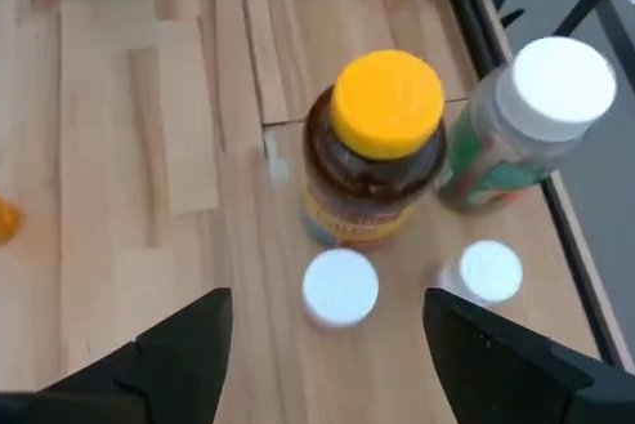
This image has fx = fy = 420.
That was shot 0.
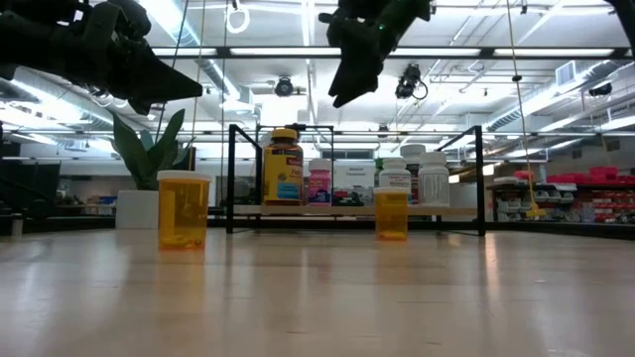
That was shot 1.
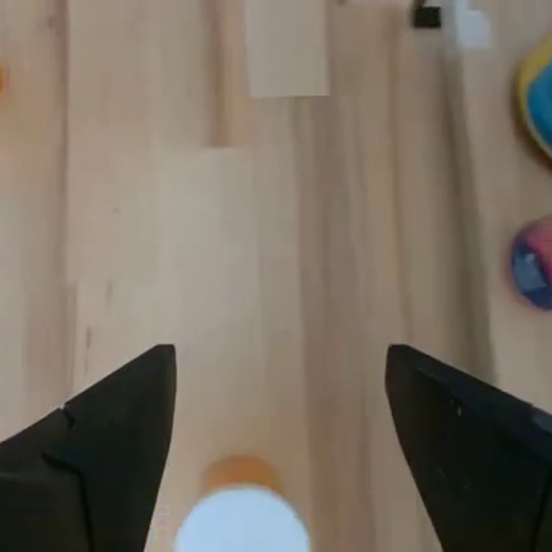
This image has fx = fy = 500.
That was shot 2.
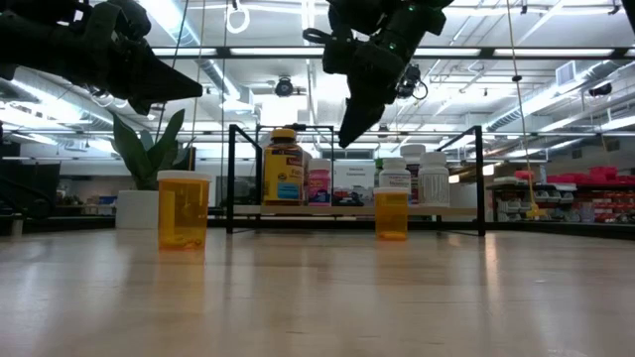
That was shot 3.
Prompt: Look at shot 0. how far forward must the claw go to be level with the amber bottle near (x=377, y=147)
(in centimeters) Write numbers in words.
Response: eight centimetres

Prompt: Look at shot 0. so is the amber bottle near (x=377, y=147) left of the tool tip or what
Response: no

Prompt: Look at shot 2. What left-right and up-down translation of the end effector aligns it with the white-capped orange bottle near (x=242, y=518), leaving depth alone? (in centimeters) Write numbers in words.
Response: left: one centimetre, down: seven centimetres

